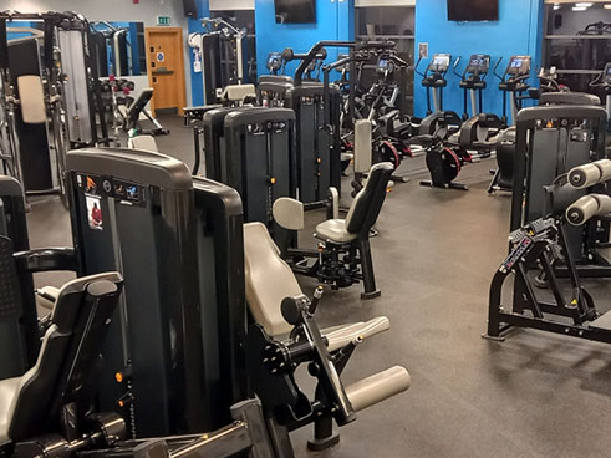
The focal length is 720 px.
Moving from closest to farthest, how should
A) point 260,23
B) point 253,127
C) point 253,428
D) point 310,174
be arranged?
point 253,428 → point 253,127 → point 310,174 → point 260,23

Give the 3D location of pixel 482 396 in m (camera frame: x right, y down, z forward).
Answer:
(0.87, 0.83, 3.51)

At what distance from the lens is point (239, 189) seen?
4959mm

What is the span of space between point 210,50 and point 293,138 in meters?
9.47

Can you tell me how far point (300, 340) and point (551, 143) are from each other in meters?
3.49

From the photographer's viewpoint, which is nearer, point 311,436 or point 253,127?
point 311,436

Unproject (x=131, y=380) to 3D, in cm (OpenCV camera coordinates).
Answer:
(-58, 50, 244)

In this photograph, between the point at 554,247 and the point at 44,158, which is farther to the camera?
the point at 44,158

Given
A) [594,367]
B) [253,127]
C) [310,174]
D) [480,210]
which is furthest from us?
[480,210]

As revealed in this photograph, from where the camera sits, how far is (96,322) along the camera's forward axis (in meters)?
1.80

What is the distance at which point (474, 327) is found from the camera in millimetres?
4385

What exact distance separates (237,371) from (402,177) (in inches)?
285

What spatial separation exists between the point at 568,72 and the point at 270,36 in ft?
21.1

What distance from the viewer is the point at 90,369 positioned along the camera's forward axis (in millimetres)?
1929

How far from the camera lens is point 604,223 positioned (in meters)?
6.08

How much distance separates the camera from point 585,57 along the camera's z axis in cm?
1226

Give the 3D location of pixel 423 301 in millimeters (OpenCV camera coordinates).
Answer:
(804, 495, 4862)

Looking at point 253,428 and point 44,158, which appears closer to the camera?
point 253,428

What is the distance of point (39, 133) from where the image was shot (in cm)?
848

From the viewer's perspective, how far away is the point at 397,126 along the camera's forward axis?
10.2m

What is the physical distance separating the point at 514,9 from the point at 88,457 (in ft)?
39.2

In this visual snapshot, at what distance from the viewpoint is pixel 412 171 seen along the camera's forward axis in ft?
32.5

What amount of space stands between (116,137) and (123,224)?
26.3 feet
